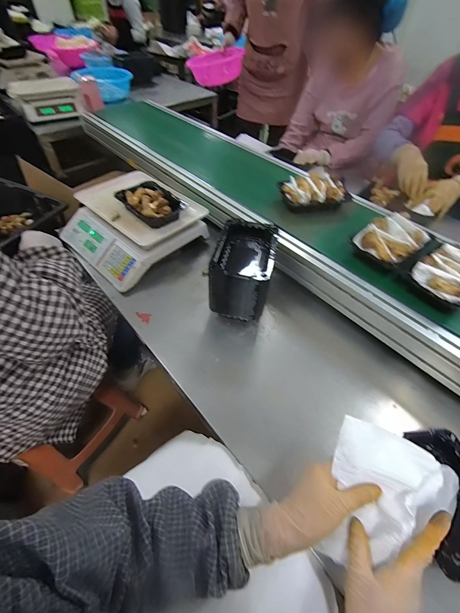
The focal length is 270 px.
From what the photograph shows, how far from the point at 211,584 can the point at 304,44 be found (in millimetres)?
2225

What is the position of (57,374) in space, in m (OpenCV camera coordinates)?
(-0.348, 0.138, 0.552)

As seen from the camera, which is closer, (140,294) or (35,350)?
(35,350)

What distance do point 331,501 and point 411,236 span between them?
0.582 m

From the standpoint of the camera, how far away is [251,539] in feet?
0.984

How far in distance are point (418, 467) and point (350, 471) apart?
0.072m

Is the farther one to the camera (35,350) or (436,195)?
(436,195)

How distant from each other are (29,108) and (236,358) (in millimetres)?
1592

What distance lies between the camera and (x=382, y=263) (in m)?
0.616

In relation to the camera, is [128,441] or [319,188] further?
[128,441]

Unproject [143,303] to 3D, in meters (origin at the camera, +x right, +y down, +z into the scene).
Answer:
(-0.224, -0.009, 0.705)

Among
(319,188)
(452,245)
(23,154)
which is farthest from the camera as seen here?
(23,154)

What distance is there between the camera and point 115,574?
255 millimetres

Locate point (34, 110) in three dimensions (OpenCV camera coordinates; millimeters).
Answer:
(-930, -933, 1303)

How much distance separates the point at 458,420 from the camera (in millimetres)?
543

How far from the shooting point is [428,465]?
11.92 inches

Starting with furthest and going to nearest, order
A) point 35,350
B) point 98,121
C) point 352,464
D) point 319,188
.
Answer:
point 98,121 → point 319,188 → point 35,350 → point 352,464

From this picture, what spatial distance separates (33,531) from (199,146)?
235.7 cm

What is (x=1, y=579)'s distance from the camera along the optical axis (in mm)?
177

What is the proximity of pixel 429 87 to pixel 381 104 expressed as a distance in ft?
0.628

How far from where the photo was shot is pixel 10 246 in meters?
0.691

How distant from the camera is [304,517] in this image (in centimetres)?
30.9

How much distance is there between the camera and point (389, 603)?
0.268 metres
